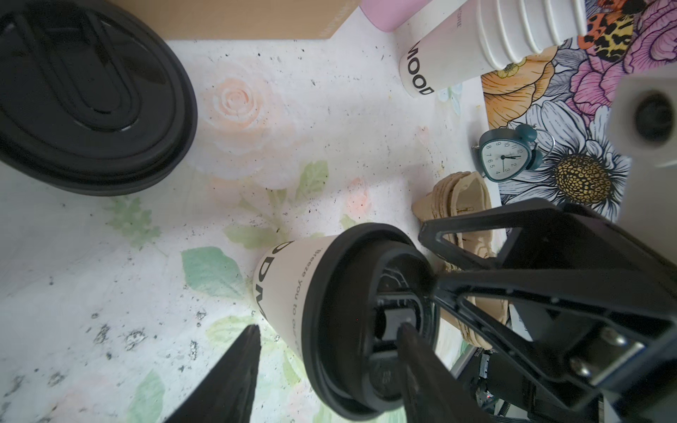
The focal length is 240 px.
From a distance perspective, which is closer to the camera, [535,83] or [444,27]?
[444,27]

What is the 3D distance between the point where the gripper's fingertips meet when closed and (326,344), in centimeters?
1.4

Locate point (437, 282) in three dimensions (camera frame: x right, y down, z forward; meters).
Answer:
(0.060, 0.041, 0.133)

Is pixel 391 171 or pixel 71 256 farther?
pixel 391 171

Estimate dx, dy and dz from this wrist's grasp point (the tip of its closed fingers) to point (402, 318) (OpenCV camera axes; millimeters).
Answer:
(34, 0, 17)

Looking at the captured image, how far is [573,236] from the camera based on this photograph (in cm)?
14.4

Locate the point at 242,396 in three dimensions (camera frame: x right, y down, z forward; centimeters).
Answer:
(-2.9, 5.9, 7.8)

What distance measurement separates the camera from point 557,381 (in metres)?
0.120

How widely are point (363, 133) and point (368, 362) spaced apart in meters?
0.221

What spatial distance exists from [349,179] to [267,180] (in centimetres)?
9.1

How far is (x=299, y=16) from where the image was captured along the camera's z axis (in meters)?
0.191

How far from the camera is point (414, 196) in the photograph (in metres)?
0.324

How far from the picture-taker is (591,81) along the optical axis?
0.479m

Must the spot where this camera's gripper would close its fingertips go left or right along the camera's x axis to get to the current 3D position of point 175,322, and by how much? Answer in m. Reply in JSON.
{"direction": "left", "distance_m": 0.102}

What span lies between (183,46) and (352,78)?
0.164 metres

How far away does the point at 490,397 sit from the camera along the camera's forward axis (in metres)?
0.425

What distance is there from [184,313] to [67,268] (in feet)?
0.213

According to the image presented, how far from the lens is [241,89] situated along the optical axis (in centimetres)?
19.0

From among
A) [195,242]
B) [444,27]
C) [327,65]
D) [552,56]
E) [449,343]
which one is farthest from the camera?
[552,56]

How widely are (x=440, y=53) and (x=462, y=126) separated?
179mm

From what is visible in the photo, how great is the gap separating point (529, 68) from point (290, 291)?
0.721m

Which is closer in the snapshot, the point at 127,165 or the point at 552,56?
the point at 127,165

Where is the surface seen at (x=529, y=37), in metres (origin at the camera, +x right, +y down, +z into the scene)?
(0.198, -0.156, 0.236)

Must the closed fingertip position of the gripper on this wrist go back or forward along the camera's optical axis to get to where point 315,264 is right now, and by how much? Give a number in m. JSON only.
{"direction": "forward", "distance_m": 0.023}

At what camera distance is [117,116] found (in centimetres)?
10.9

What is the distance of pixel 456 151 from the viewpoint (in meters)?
0.412

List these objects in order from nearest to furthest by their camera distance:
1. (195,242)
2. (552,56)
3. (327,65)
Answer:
(195,242) → (327,65) → (552,56)
